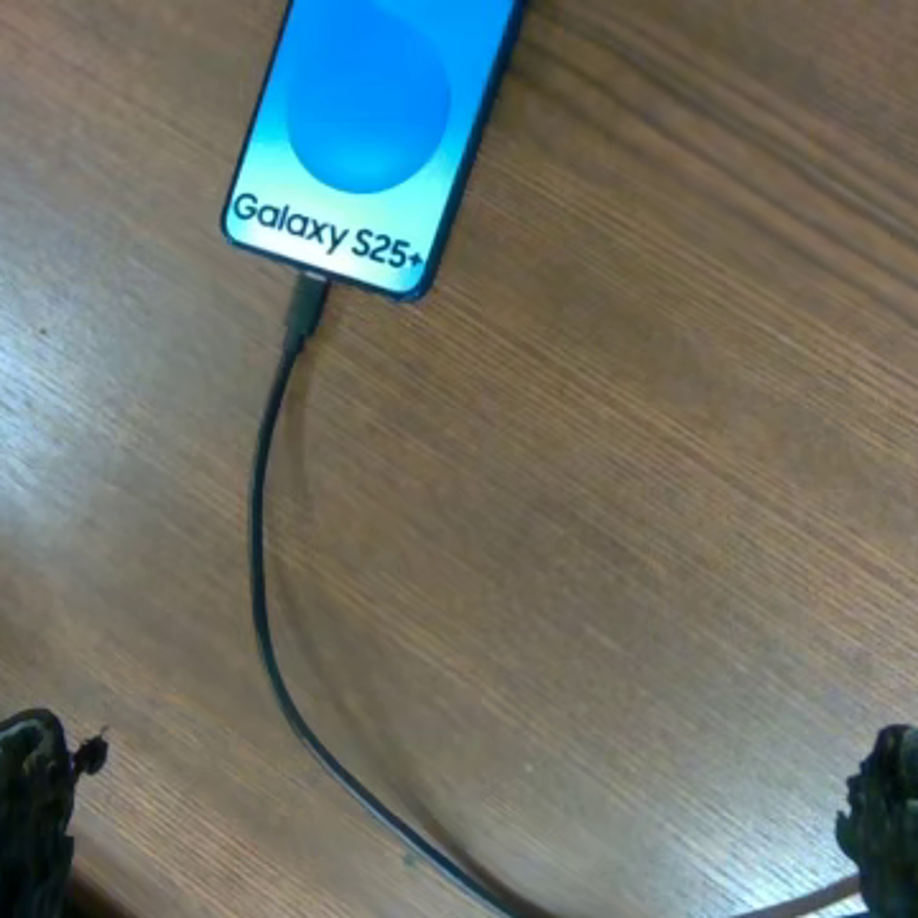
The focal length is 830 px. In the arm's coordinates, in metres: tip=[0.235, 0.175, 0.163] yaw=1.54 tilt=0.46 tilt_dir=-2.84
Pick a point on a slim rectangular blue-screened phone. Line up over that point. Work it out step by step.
Slim rectangular blue-screened phone: pixel (388, 65)
Spot straight below the gripper: (564, 568)
Gap right in the picture ≈ -0.055 m
Gap up in the picture ≈ 0.160 m
Picture right, in the arm's axes = (cos(yaw), sin(yaw)) = (cos(1.54), sin(1.54)) = (0.031, 1.000)
Picture up, in the arm's axes = (-sin(yaw), cos(yaw)) = (-1.000, 0.031)
Move = gap right × picture right + gap up × picture up = -0.055 × (0.031, 1.000) + 0.160 × (-1.000, 0.031) = (-0.162, -0.050) m
Target = tip + move = (0.235, 0.175) + (-0.162, -0.050) = (0.073, 0.125) m
Length of the move = √((-0.162)² + (-0.050)²) = 0.170 m
Already lined up (within 0.02 m)? 0.170 ≥ 0.02, so no
